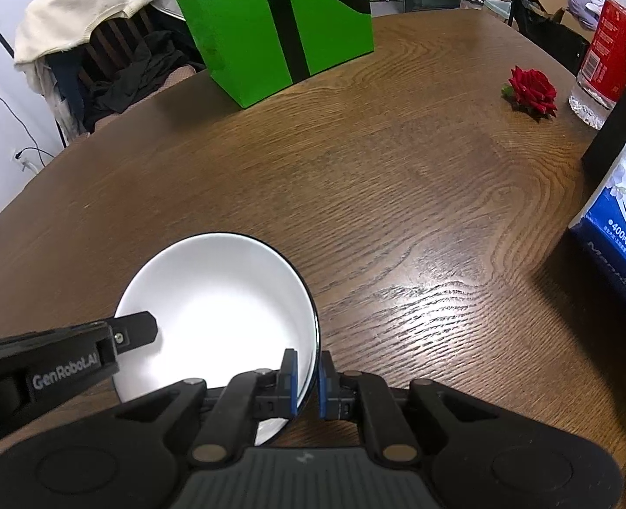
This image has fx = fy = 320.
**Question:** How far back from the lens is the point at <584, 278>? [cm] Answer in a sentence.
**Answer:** The point at <584, 278> lies at roughly 18.4cm from the camera.

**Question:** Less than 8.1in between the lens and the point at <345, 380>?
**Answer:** yes

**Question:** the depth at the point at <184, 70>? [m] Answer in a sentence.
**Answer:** The camera is separated from the point at <184, 70> by 0.835m.

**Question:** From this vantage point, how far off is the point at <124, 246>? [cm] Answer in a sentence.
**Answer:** The point at <124, 246> has a depth from the camera of 25.1cm.

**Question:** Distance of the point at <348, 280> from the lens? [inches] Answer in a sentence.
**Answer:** The distance from the camera to the point at <348, 280> is 8.3in.

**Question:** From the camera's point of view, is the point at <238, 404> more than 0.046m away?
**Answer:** yes

